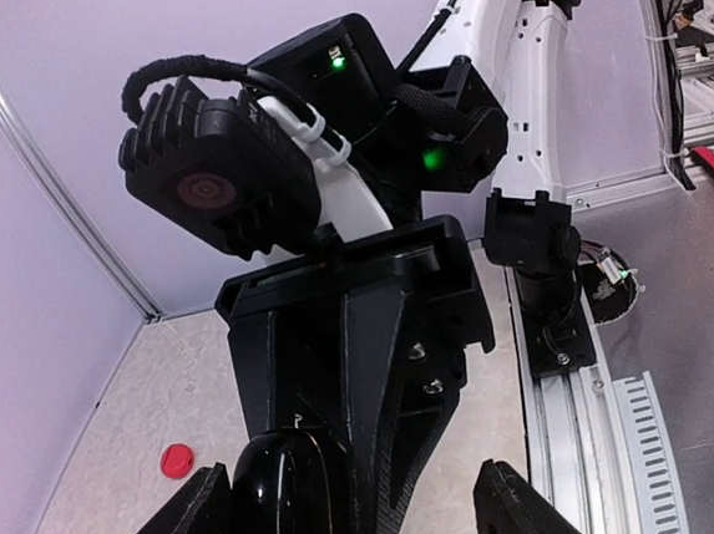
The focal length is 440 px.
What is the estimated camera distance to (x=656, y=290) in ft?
1.343

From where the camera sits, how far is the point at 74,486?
1.765 ft

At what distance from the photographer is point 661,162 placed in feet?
1.767

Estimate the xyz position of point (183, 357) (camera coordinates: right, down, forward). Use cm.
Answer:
(-28.8, 15.2, 68.6)

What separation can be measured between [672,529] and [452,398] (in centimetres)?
27.4

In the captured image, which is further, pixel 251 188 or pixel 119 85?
pixel 119 85

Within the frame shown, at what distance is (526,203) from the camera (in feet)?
1.212

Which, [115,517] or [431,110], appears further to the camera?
[115,517]

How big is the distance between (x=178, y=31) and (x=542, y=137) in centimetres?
49.6

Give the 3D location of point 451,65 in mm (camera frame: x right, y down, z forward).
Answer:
(58, -123, 246)

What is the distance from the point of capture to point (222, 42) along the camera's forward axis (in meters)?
0.531

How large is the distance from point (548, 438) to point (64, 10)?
855 millimetres

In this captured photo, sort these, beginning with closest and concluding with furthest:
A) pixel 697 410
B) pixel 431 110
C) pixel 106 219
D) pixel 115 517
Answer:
1. pixel 431 110
2. pixel 697 410
3. pixel 115 517
4. pixel 106 219

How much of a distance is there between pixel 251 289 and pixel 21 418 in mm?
701

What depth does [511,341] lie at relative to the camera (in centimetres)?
45.5

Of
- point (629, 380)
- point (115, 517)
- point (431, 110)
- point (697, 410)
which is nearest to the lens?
point (431, 110)

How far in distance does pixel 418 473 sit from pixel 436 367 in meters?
0.036

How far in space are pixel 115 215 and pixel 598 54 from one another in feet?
2.785

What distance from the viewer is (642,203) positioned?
0.514m

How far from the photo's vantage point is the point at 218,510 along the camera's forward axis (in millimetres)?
84

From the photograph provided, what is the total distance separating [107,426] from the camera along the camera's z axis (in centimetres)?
62.4

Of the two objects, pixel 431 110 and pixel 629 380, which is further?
pixel 629 380

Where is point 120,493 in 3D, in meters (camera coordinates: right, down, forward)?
(-0.328, 0.316, 0.496)
